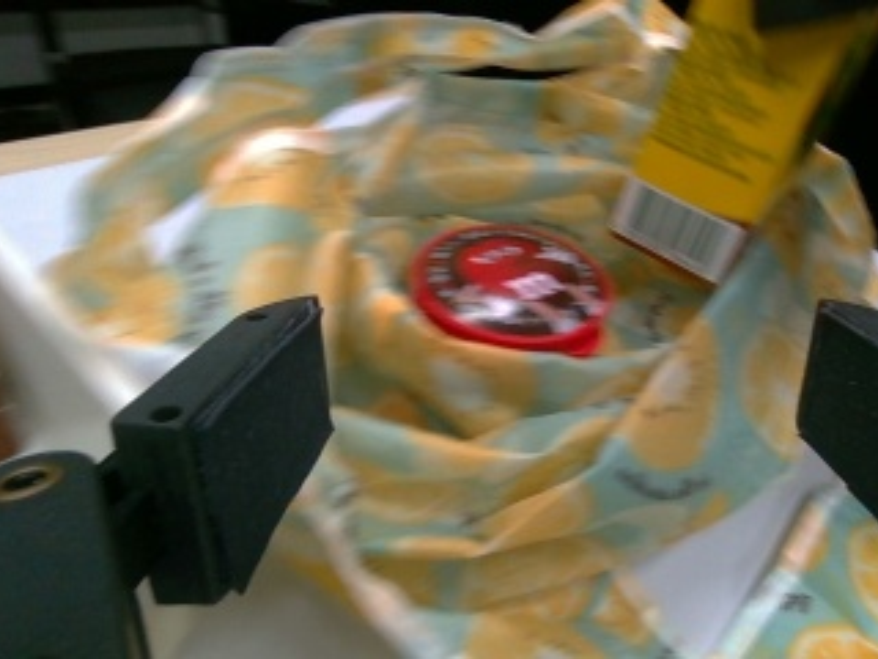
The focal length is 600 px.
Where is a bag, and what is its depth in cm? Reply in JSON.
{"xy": [495, 454], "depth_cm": 15.5}
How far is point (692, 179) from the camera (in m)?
0.188
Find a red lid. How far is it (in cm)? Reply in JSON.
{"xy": [511, 289], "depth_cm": 18.1}
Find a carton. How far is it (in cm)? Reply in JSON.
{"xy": [753, 111], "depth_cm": 17.2}
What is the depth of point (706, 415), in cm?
17.1
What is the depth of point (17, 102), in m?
1.615
